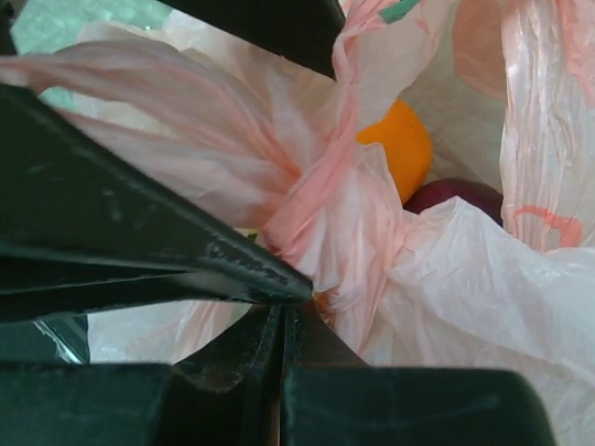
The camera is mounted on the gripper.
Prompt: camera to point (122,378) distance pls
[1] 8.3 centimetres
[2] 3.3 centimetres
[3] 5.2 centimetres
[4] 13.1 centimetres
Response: [2] 3.3 centimetres

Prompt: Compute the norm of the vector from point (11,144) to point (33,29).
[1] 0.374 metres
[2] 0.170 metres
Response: [1] 0.374 metres

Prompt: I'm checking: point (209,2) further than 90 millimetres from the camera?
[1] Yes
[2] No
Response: [1] Yes

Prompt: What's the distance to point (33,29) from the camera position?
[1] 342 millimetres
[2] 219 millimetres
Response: [1] 342 millimetres

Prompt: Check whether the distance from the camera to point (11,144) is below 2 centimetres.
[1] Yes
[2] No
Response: [2] No

